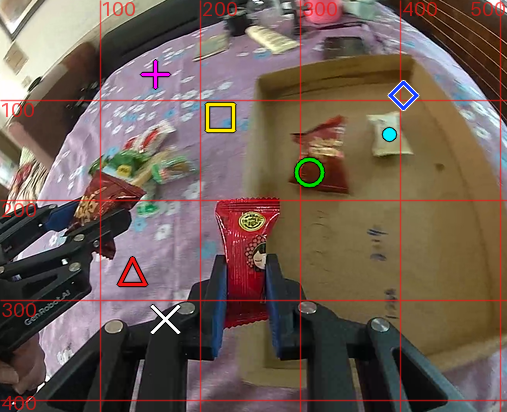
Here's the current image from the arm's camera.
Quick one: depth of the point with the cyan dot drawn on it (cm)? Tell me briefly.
Somewhere near 18.4 cm.
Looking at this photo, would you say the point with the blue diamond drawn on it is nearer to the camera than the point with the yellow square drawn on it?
yep
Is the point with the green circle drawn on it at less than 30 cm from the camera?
yep
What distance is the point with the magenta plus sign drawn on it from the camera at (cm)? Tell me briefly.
48.9 cm or so.
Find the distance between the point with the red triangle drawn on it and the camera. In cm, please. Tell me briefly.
I'd estimate 23.0 cm.
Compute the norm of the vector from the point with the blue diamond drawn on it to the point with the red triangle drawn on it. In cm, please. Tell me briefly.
That's roughly 37.4 cm.
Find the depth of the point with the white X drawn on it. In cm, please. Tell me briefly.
7.2 cm from the camera.
